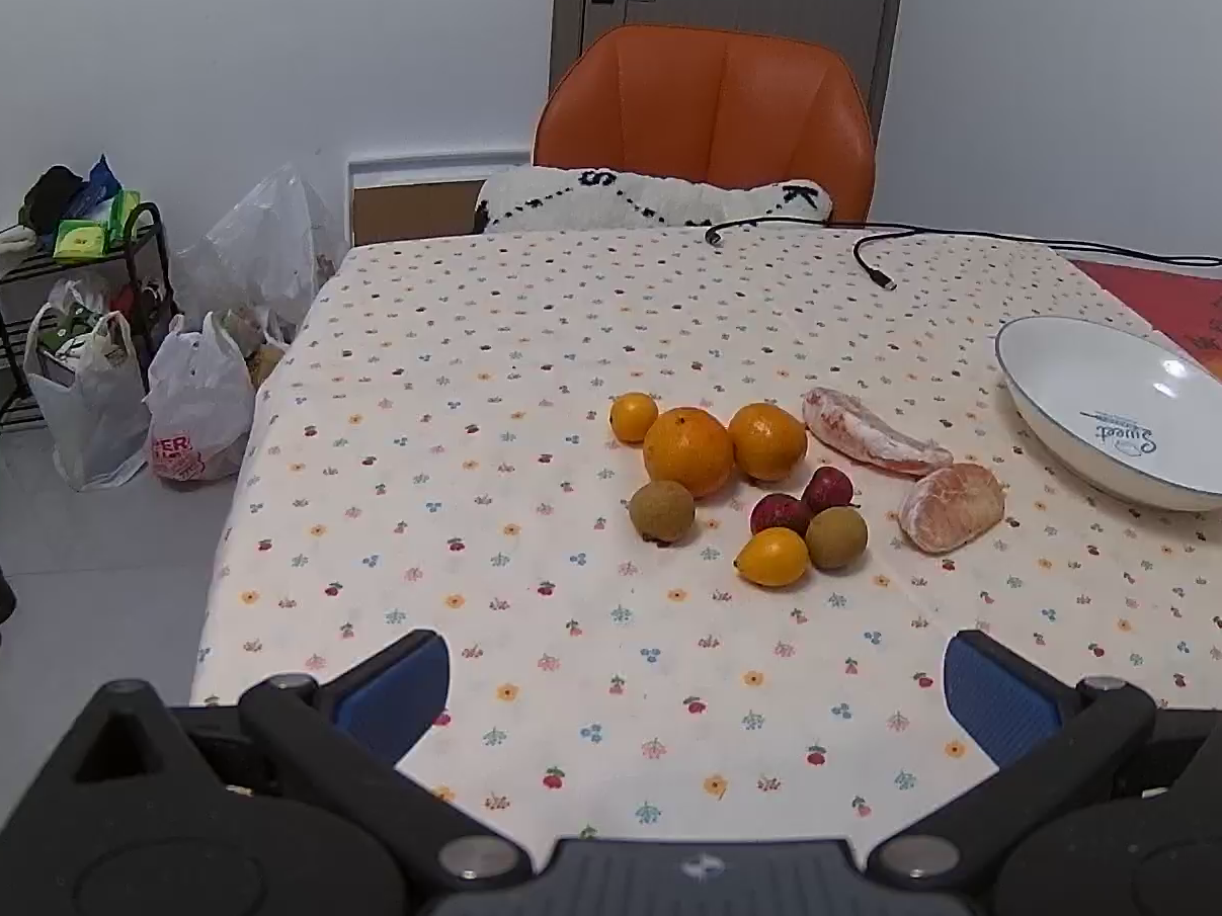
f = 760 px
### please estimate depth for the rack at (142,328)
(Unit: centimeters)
~137.1 centimeters

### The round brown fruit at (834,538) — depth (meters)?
~0.310 meters

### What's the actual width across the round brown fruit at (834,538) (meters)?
~0.027 meters

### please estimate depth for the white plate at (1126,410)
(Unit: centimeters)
~45.9 centimeters

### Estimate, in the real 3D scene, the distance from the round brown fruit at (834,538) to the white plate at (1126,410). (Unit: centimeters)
~28.6 centimeters

